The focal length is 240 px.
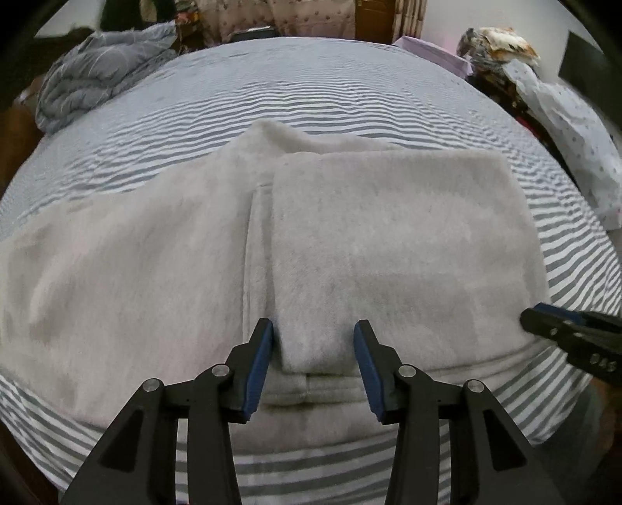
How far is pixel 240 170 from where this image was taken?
17.9 cm

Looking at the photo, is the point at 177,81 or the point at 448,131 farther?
the point at 177,81

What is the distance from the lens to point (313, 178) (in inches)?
6.28

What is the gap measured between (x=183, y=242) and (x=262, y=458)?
5.80 inches

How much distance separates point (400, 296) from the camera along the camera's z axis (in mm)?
128

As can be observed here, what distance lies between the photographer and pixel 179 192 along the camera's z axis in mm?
165

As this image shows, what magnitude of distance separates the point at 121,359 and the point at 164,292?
5.9cm

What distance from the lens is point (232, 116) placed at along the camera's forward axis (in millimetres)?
270

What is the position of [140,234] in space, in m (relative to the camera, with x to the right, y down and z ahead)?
(-0.129, -0.020, 0.148)

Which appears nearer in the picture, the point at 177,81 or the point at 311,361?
the point at 311,361

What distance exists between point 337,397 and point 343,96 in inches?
15.52

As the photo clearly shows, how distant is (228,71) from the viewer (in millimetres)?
416

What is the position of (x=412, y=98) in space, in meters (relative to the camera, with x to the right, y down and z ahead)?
(0.195, -0.313, 0.350)

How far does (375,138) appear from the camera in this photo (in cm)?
24.8

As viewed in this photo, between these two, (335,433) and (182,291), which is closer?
(335,433)

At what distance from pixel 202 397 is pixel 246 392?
0.051ft

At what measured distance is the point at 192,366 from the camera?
11.7 centimetres

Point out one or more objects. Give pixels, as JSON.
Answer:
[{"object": "crumpled blue-grey quilt", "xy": [97, 86]}, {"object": "patterned cloth", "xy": [575, 128]}]
